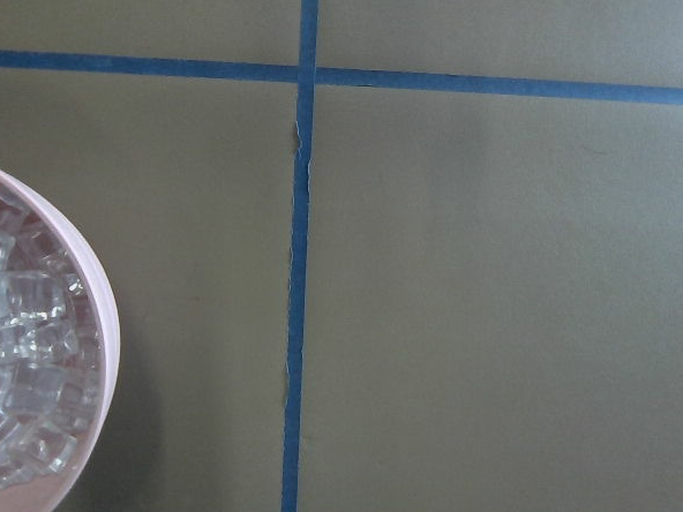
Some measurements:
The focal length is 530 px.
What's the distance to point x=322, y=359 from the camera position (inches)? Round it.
Roughly 13 inches.
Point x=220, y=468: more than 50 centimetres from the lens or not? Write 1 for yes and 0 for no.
0
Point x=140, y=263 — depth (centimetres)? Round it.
Roughly 32 centimetres.
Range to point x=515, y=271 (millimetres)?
Roughly 339 millimetres.
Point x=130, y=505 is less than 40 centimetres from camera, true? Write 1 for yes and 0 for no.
1
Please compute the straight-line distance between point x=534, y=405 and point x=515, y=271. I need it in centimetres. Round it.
Roughly 9 centimetres.
